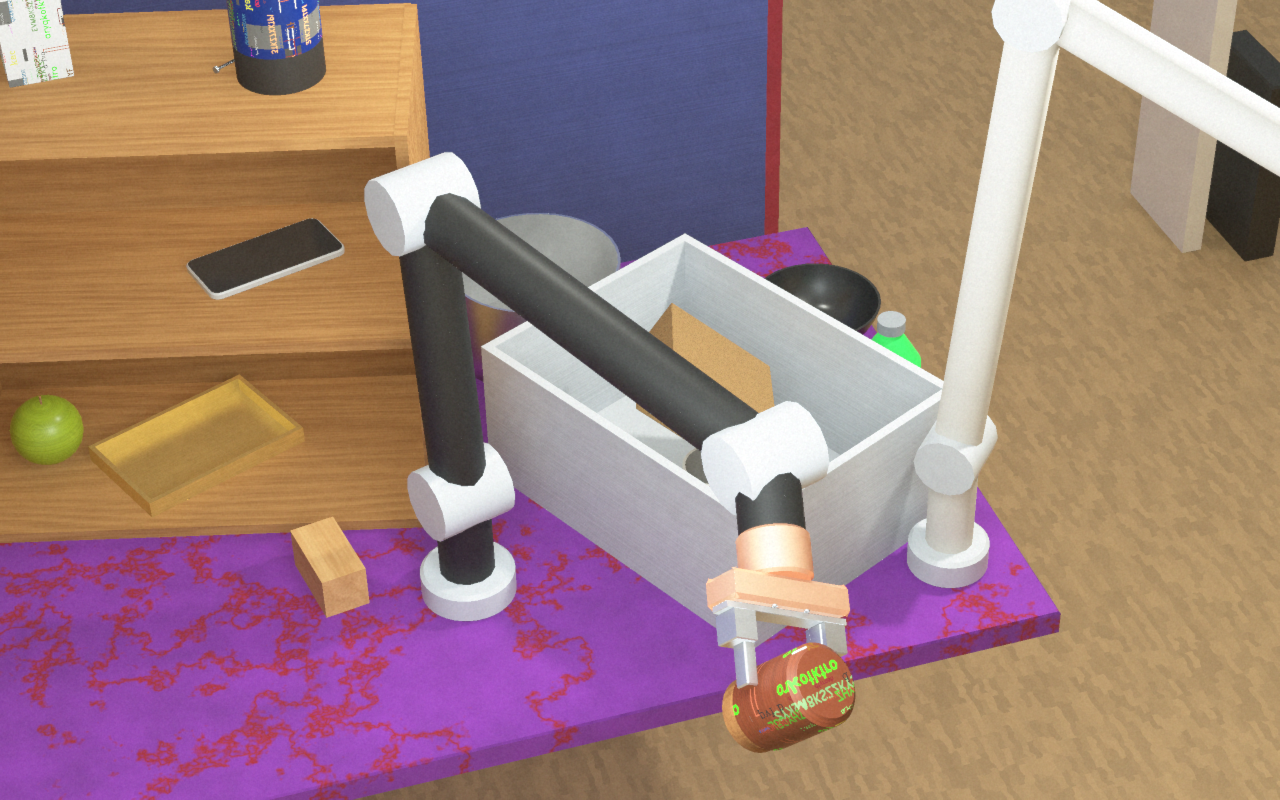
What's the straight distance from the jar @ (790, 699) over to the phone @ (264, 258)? roughly 0.89m
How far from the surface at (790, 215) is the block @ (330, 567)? roughly 2.17m
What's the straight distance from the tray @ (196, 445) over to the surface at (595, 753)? roughly 0.97m
